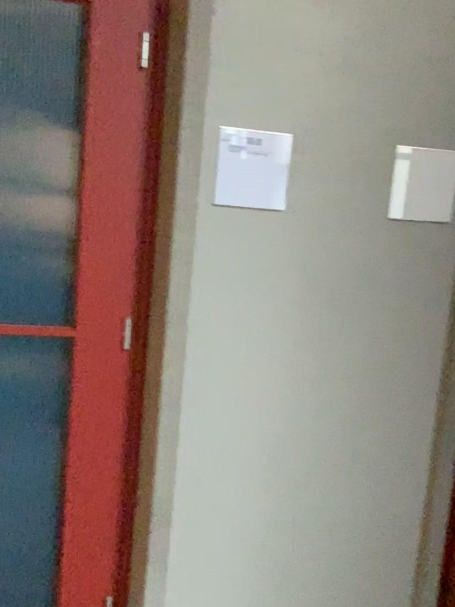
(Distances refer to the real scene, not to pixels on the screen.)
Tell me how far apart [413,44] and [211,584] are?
1.72 meters

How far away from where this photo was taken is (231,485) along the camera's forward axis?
2627 mm

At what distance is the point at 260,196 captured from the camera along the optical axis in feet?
8.20

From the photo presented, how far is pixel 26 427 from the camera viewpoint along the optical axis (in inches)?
97.9

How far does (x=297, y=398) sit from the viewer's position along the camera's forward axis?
104 inches

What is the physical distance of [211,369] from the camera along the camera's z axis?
8.37ft

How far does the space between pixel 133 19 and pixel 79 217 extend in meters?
0.55

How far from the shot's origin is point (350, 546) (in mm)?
2773

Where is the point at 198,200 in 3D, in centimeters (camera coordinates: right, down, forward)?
(-8, -28, 244)

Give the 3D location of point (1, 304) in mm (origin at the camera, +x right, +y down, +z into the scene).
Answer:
(-624, 2, 2439)

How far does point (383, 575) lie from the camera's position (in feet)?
9.26

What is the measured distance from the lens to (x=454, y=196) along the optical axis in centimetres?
267

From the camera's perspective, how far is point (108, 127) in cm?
242

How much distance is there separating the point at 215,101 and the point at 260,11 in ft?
0.90

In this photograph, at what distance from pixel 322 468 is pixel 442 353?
53 centimetres

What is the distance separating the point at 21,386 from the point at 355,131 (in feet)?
3.94

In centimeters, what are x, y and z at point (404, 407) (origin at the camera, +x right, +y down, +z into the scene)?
(56, 33, 274)
